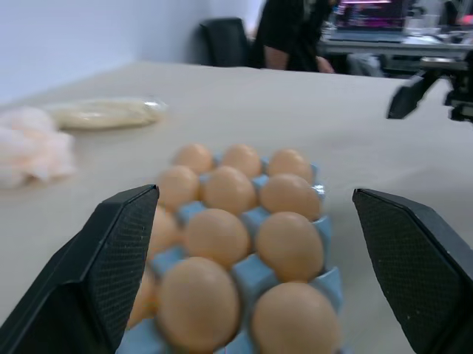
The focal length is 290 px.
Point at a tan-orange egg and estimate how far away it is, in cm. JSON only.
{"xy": [290, 246], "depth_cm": 17.4}
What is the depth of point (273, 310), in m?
0.139
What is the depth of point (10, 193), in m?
0.301
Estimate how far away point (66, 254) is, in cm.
6.1
